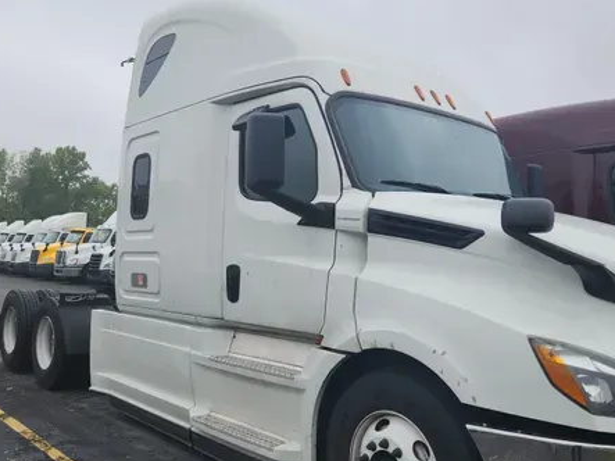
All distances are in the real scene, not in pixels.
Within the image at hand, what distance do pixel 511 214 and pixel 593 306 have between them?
518 mm

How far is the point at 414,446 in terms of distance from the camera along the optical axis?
10.6 ft

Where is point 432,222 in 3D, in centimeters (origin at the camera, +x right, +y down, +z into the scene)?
(61, -4, 338)

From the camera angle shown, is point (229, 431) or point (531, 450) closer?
point (531, 450)

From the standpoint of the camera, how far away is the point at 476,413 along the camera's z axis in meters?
3.00

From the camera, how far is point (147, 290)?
5487mm

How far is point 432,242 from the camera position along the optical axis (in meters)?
3.36

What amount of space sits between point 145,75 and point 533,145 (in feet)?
15.2

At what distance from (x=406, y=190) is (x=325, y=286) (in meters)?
0.69

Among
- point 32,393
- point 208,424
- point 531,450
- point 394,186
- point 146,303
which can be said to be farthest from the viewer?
point 32,393

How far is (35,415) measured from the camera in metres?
6.32

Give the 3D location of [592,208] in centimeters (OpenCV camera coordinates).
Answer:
(313, -24, 759)

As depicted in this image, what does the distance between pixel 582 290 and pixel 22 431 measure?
15.7 feet

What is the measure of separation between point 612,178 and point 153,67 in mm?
4965

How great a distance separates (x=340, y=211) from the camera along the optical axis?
3.74 meters

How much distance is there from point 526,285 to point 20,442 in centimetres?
432

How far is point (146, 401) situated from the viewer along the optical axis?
5315 millimetres

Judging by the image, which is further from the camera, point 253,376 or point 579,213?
point 579,213

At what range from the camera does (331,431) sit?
143 inches

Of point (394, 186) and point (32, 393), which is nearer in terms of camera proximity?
point (394, 186)

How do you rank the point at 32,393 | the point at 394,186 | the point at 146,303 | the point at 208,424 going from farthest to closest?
1. the point at 32,393
2. the point at 146,303
3. the point at 208,424
4. the point at 394,186

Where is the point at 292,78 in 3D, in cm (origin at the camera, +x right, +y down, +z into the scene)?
(-9, -93, 423)

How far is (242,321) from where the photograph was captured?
4.41m
